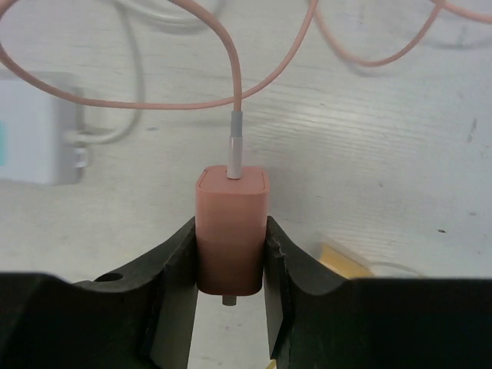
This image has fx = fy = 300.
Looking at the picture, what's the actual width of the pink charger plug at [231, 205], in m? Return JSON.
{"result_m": 0.025}
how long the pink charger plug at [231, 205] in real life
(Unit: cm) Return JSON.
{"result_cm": 5.1}
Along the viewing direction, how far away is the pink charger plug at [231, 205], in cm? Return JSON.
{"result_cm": 10.4}
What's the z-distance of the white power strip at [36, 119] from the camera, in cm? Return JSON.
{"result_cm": 21.8}
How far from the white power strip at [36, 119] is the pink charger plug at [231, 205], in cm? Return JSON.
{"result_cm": 19.6}
